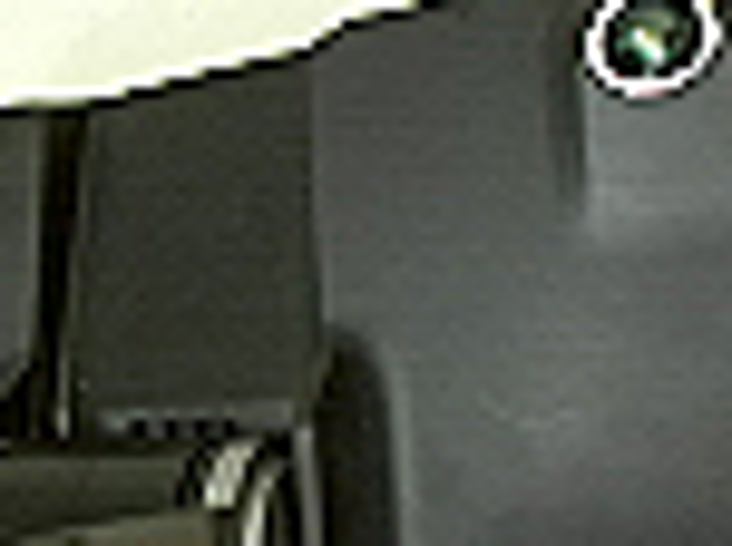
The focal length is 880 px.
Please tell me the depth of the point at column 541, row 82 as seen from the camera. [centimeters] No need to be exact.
That's 47 cm.

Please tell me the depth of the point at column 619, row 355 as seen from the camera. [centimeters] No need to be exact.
That's 44 cm.

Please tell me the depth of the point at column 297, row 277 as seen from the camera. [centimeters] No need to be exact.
That's 52 cm.

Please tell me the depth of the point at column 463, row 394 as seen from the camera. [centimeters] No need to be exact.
That's 45 cm.

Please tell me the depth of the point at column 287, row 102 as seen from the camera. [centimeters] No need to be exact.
That's 56 cm.

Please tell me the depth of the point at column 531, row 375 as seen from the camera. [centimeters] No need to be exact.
That's 45 cm.

